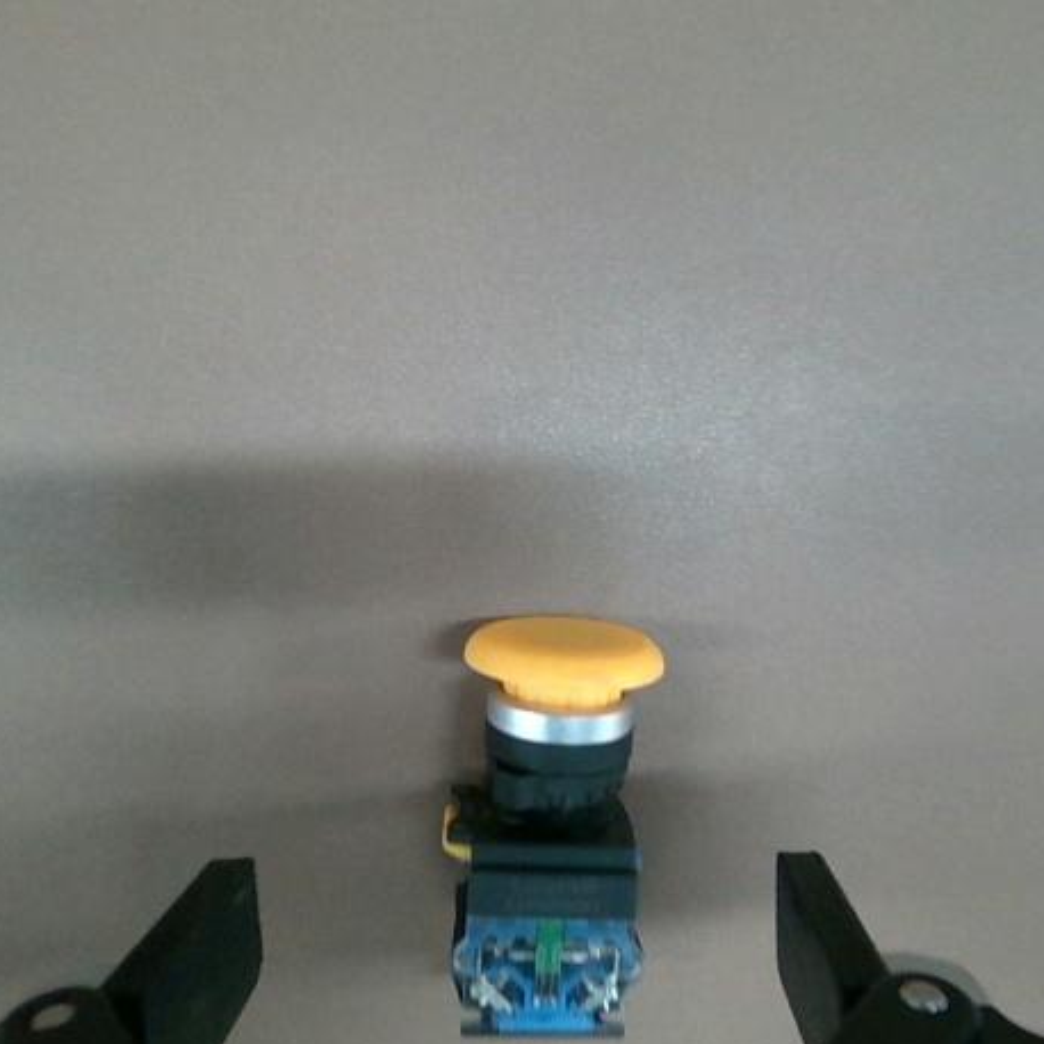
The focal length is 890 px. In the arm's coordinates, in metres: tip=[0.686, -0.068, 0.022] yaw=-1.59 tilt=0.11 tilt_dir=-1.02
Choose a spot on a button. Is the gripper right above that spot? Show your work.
Button: at (552, 855)
Where the gripper would land: (517, 871)
Offset right in the image: about 0.006 m
Offset up in the image: about 0.005 m
Image right, in the arm's axes = (cos(yaw), sin(yaw)) = (cos(-1.59), sin(-1.59)) = (-0.019, -1.000)
Image up, in the arm's axes = (-sin(yaw), cos(yaw)) = (1.000, -0.019)
Move = offset right * image right + offset up * image up = 0.006 * (-0.019, -1.000) + 0.005 * (1.000, -0.019) = (0.005, -0.006) m
Target = tip + move = (0.686, -0.068) + (0.005, -0.006) = (0.691, -0.074) m
Length of the move = sqrt(0.005^2 + (-0.006)^2) = 0.008 m
Lined up (within 0.02 m)? 0.008 < 0.02, so yes
